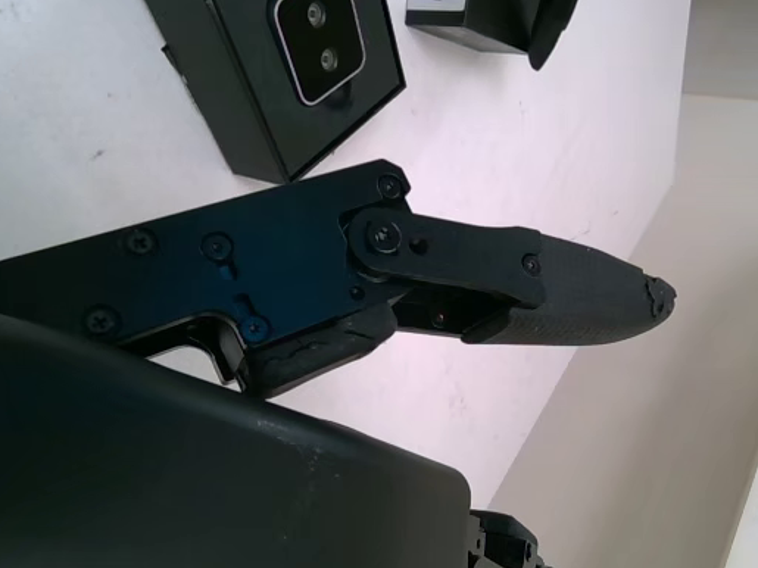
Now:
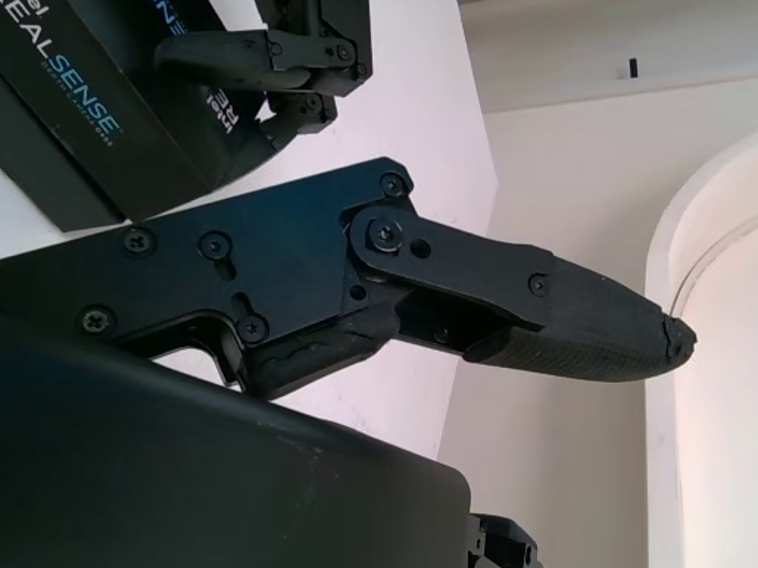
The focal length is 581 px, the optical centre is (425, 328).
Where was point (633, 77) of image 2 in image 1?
out of view
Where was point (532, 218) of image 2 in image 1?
[697, 223]
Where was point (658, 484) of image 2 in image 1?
[743, 550]
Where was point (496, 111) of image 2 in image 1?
[696, 94]
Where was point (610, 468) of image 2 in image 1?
[694, 510]
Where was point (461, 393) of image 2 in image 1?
[564, 382]
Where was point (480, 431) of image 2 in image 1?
[571, 426]
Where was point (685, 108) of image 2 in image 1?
out of view
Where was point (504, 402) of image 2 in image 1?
[605, 405]
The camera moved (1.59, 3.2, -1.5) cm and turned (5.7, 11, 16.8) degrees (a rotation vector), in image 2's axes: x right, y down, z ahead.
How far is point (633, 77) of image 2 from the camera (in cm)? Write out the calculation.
Same point in image 1: out of view, so can't triangulate
Depth by eye: about 131.0 cm
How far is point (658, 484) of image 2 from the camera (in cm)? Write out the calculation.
Same point in image 1: (743, 550)
Lens distortion: small
Corrected for the turn = (743, 550) rotated by (-5.7, -11, -16.8) degrees = (674, 513)
Parallax in y = 513 - 484 = 29 px
Pixels from centre = 513 - 328 = 185 px
Depth = (focal length * move down - pixels from centre * move ahead) / parallax = (581 * 3.2 - 185 * (-1.5)) / 29 = (1859.2 - (-277.5)) / 29 = 2136.7 / 29 = 73.7 cm
